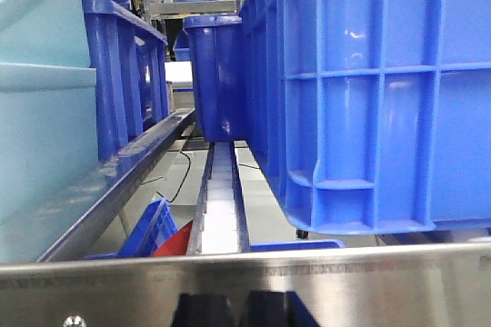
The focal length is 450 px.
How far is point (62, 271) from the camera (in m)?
0.18
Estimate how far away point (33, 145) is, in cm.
31.8
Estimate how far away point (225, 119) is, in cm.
65.9
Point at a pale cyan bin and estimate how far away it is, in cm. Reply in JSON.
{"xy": [21, 135], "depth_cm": 30.1}
